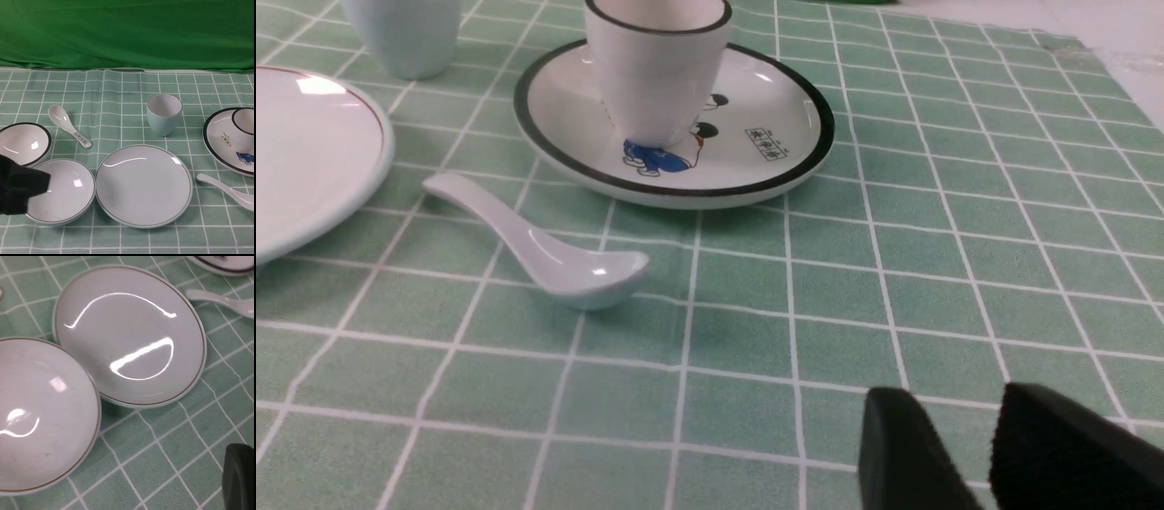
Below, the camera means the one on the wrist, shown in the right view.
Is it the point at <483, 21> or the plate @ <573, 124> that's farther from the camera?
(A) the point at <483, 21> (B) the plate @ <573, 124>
A
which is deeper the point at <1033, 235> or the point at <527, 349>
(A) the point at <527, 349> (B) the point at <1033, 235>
B
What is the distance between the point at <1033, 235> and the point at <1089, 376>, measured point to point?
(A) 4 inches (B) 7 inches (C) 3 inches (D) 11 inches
A
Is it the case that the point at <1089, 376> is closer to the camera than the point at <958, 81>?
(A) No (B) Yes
B
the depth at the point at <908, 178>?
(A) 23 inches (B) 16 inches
B
